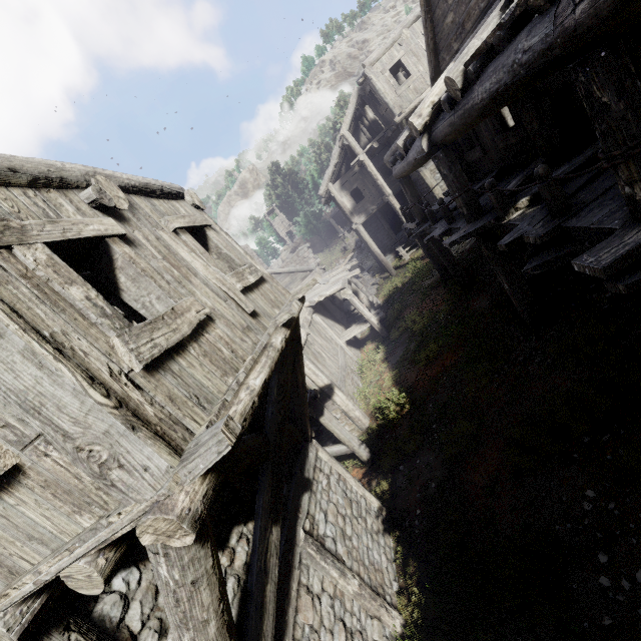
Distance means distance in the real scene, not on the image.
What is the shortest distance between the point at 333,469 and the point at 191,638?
5603mm

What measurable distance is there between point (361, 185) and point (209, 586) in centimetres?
2269

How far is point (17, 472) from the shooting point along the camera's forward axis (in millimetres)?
2090

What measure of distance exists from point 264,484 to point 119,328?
9.62 feet

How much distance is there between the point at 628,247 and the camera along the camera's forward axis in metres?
3.27

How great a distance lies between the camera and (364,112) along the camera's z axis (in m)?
20.4

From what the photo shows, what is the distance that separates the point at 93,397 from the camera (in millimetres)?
1961

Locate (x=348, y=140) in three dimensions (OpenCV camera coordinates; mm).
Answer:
(1614, -10535, 18781)

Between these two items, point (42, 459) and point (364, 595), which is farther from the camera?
point (364, 595)

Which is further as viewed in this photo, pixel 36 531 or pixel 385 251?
pixel 385 251

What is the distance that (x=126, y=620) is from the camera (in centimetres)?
315

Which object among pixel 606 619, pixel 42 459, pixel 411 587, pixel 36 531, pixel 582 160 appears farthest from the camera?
pixel 411 587

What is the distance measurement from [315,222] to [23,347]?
50.5 metres

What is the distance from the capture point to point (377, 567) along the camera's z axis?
6.54 meters

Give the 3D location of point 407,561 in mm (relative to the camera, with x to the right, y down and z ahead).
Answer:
(1840, 5117, 6809)

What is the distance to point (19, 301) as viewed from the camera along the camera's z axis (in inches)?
81.4

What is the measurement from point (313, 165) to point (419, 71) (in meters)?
64.4

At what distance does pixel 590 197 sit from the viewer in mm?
4586

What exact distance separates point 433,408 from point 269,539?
6.68 meters

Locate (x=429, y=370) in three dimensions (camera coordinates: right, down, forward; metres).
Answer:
(3.78, 1.72, 11.15)

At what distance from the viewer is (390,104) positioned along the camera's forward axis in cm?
1614

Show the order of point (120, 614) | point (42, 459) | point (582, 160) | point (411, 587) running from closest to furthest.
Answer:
point (42, 459) < point (120, 614) < point (582, 160) < point (411, 587)
